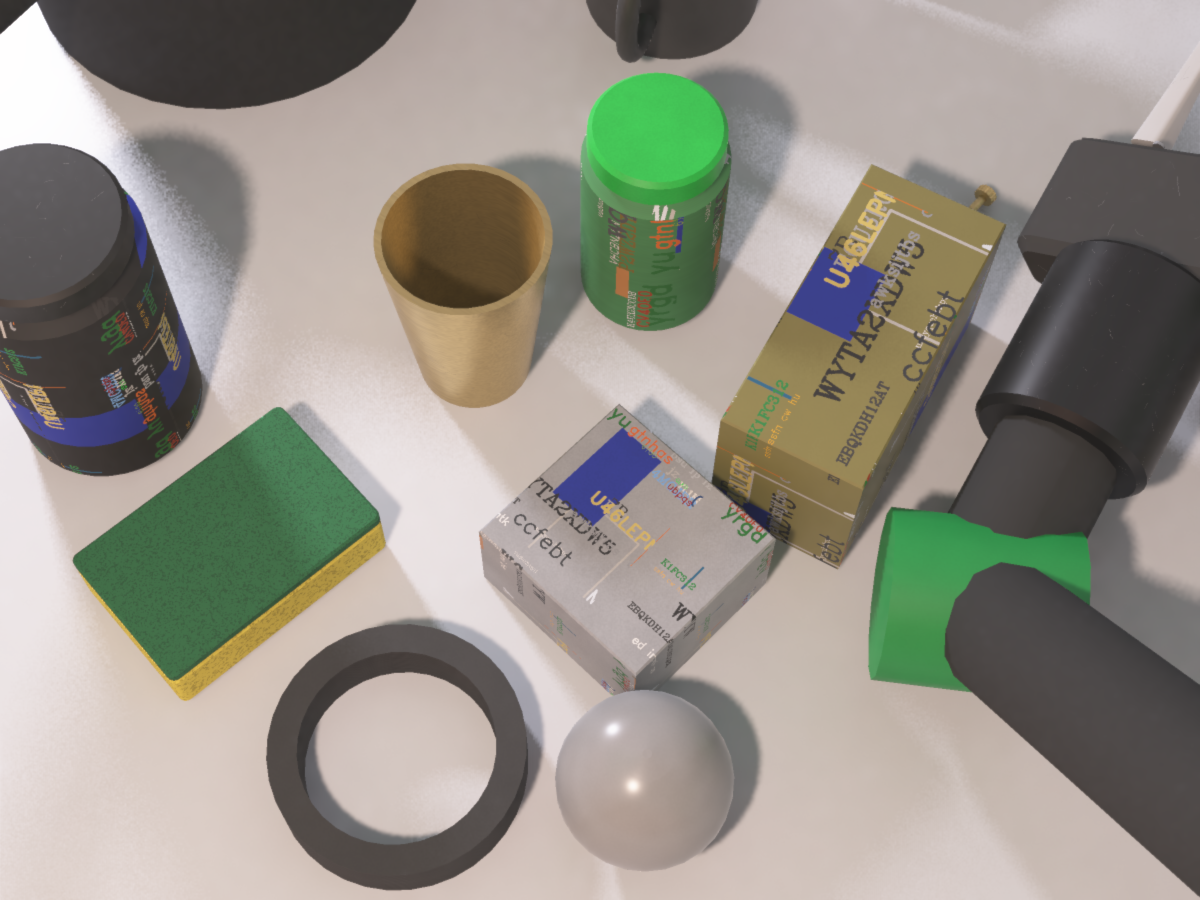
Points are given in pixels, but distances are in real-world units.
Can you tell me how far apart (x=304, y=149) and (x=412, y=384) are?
5.27 inches

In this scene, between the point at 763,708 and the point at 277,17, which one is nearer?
the point at 763,708

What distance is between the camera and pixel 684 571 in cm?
72.8

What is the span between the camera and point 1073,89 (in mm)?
889

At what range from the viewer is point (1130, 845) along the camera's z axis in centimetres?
73.1

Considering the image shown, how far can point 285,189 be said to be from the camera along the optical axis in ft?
2.823

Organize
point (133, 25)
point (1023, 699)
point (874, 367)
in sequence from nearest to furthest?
point (1023, 699) < point (874, 367) < point (133, 25)

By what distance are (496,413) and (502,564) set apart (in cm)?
9.2

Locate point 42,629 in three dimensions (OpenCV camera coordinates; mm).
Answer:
(-226, 73, 766)

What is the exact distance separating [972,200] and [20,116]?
440 millimetres

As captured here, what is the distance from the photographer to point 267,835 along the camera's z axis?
0.729 meters

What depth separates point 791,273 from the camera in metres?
0.843

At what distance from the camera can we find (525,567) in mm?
728

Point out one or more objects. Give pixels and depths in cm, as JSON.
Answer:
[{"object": "cup", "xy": [466, 263], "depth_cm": 80.0}, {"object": "box", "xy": [853, 363], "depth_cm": 73.3}]

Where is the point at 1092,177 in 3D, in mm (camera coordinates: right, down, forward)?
(202, -112, 775)

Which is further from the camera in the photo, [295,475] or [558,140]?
[558,140]

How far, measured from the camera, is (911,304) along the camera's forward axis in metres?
0.745

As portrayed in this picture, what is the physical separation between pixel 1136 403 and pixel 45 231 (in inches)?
15.97
